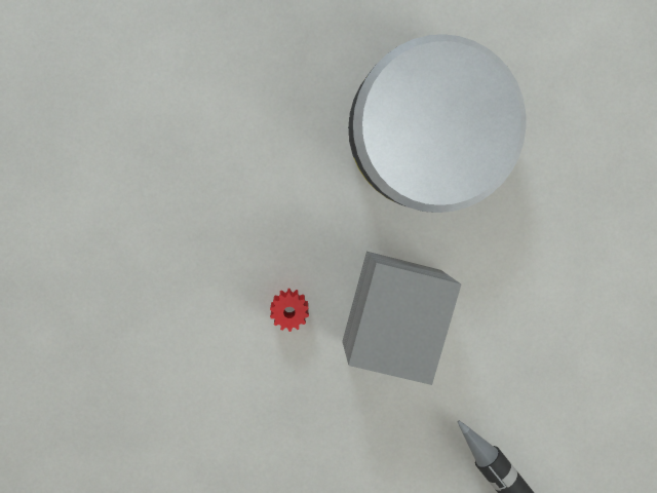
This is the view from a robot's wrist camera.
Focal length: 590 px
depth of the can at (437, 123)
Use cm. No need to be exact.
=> 28 cm
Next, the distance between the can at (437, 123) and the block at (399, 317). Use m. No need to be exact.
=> 0.10 m
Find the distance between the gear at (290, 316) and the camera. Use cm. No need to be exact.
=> 31 cm
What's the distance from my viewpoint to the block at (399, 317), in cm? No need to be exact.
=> 29 cm
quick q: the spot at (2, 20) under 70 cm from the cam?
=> yes
